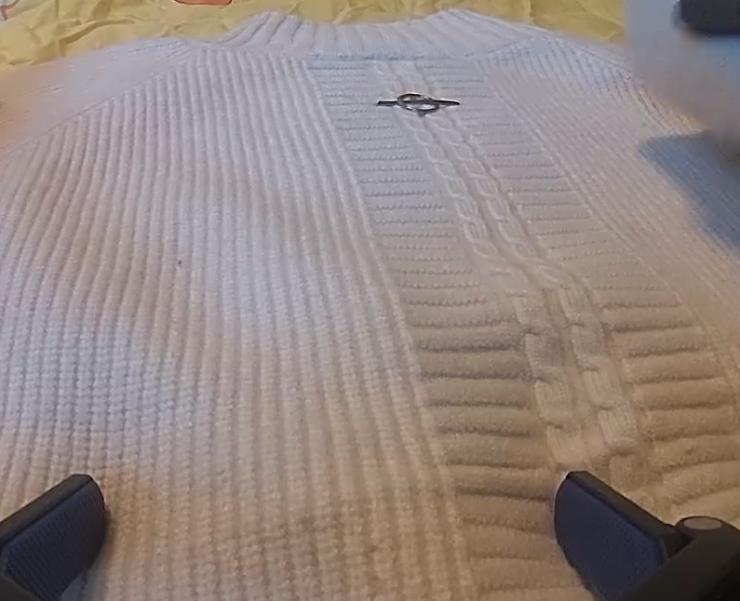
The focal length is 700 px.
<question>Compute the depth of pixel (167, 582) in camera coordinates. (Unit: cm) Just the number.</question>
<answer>12.2</answer>
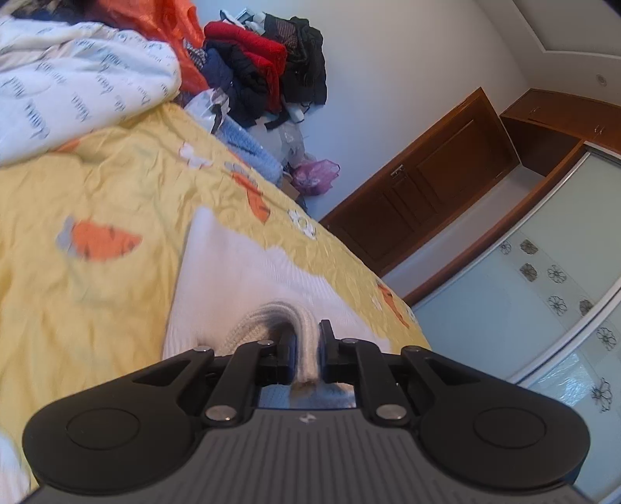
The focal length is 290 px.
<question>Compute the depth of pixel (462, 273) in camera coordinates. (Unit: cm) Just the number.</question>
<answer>154.8</answer>
